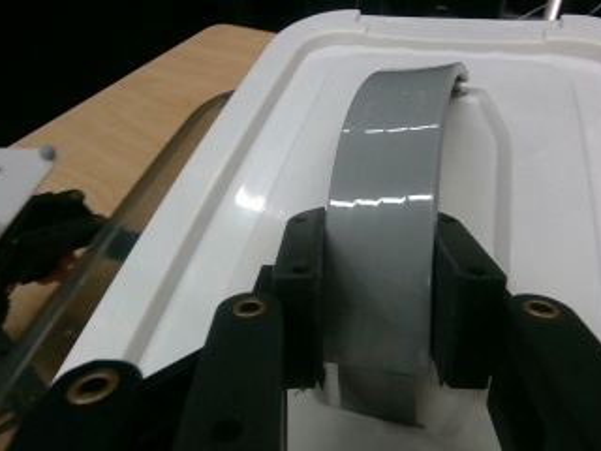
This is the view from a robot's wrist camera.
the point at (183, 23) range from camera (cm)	129
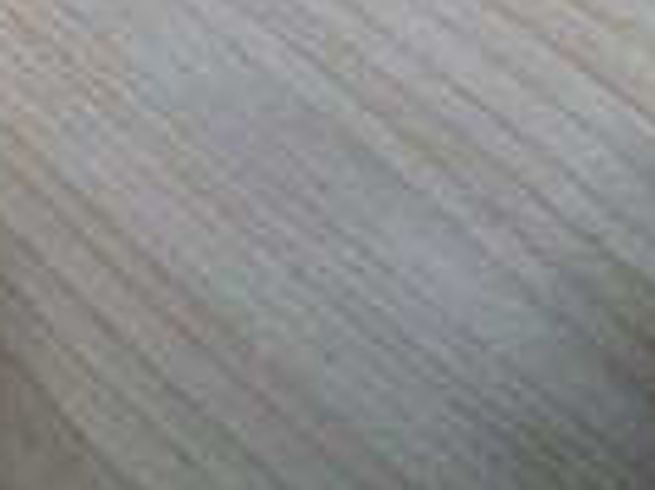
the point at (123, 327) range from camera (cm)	10
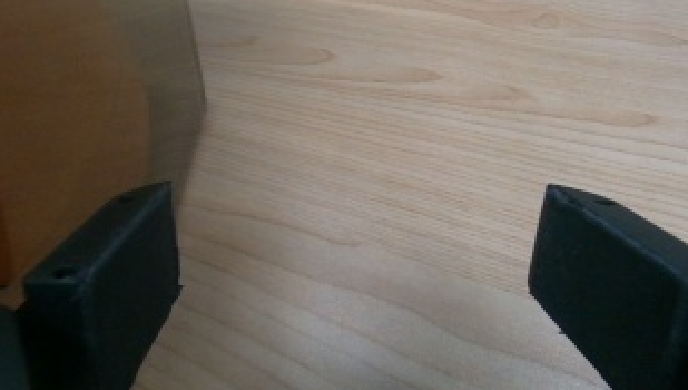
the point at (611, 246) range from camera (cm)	8
